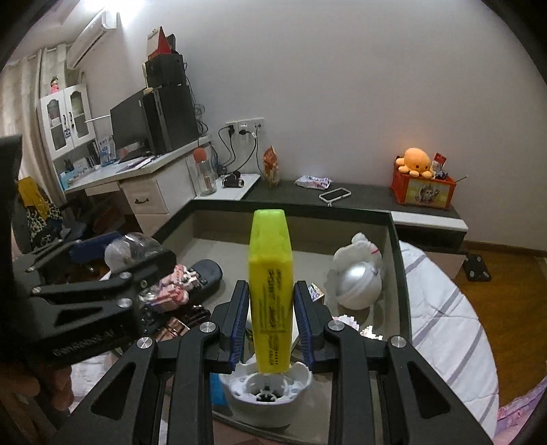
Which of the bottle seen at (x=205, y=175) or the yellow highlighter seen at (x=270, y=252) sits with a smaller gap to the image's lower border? the yellow highlighter
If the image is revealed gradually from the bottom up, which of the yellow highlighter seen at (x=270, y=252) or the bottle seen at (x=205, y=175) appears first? the yellow highlighter
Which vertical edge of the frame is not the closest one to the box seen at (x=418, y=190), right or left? left
